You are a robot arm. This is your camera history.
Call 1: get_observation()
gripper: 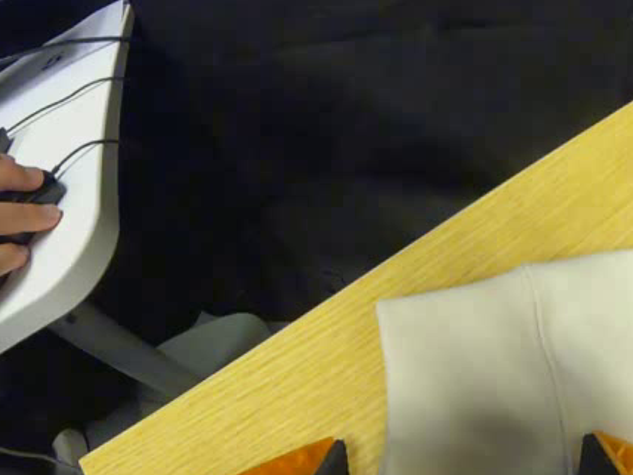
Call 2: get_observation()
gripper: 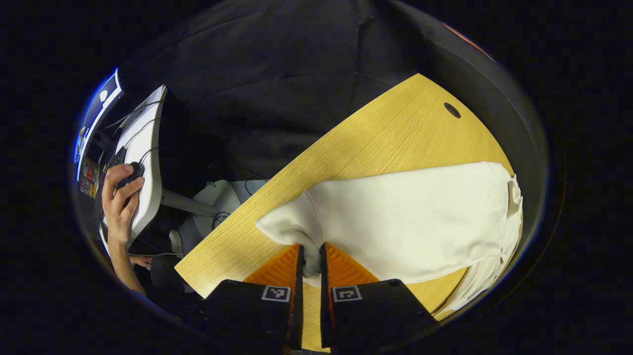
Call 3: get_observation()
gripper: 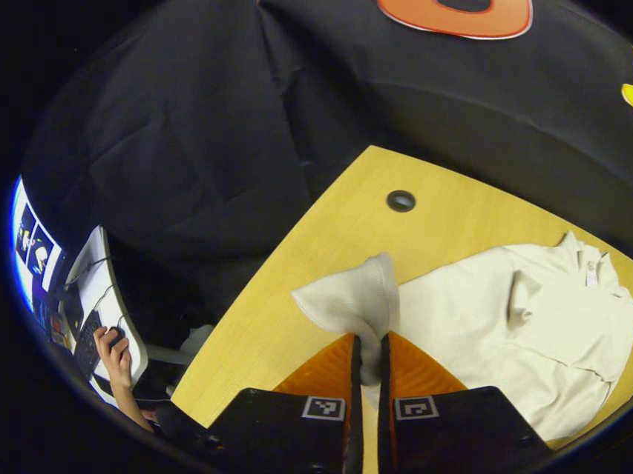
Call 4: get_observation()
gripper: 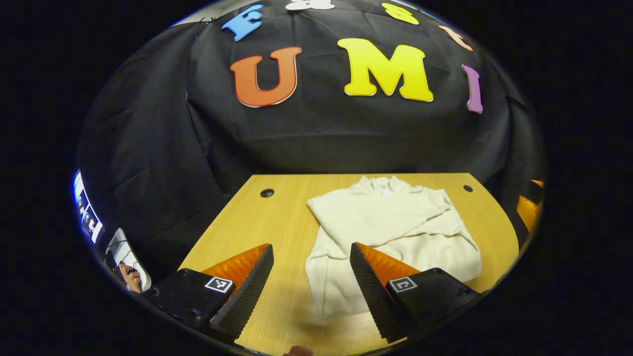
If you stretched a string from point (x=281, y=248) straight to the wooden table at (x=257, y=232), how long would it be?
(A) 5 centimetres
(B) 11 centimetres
B
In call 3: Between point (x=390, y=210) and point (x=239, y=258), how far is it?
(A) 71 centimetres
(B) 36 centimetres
A
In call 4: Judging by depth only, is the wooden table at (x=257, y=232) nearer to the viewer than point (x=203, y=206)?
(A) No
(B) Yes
B
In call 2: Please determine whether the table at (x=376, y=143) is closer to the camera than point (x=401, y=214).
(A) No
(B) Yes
A
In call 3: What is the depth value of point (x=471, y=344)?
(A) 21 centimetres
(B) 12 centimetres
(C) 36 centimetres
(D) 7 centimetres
A
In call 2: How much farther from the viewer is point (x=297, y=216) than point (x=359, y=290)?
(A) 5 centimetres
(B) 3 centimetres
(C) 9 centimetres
C
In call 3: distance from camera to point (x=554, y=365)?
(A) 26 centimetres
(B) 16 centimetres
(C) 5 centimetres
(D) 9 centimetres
B
